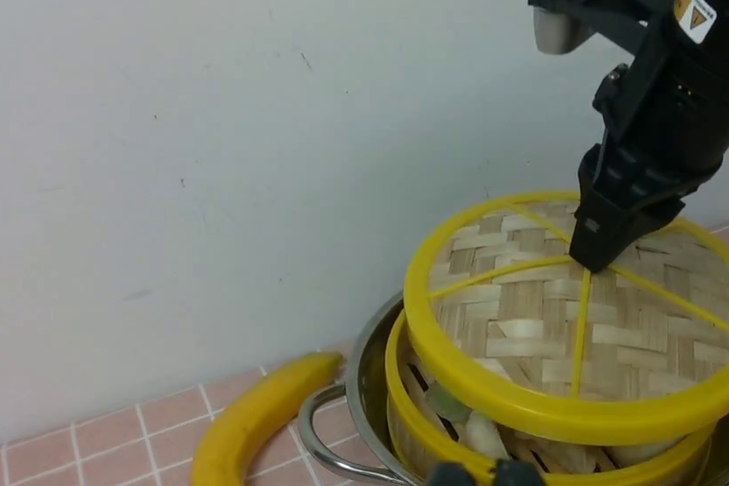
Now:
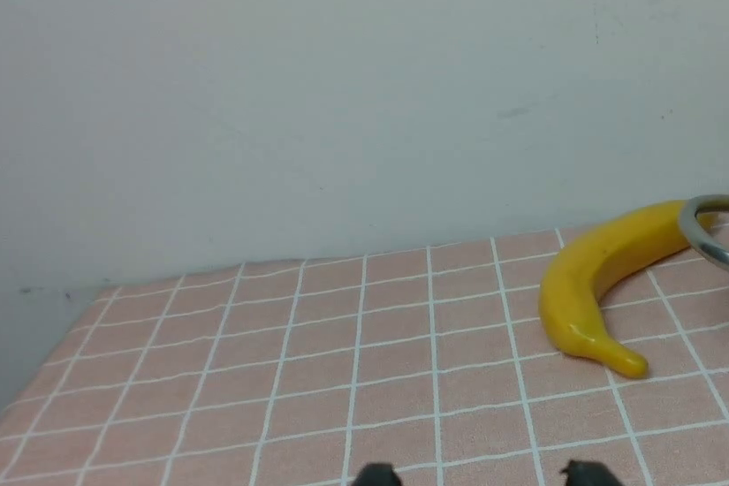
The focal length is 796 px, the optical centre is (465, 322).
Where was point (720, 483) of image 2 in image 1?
out of view
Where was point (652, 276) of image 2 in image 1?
[293, 431]
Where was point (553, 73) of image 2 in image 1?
[170, 260]
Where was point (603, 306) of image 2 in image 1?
[251, 476]
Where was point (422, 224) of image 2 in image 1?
[61, 403]
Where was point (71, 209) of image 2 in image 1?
out of view
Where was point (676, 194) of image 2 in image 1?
[305, 335]
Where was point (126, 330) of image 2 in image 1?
out of view
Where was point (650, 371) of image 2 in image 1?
out of view
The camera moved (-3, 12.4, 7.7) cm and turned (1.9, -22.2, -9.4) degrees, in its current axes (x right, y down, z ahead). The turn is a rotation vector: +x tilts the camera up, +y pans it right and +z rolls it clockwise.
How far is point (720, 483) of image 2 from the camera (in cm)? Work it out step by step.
Match in image 1: out of view, so can't triangulate
Depth by eye ~ 34.8 cm
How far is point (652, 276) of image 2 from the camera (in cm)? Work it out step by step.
Match in image 1: (293, 431)
Lens distortion: small
With the camera's turn undone = (293, 431) rotated by (-1.9, 22.2, 9.4) degrees = (586, 453)
Disparity in y = 453 - 276 = 177 px
Pixels from centre = 453 - 322 = 131 px
Depth = (focal length * move down - pixels from centre * move ahead) / disparity = (796 * 12.4 - 131 * 7.7) / 177 = (9870.4 - 1008.7) / 177 = 8861.7 / 177 = 50.1 cm
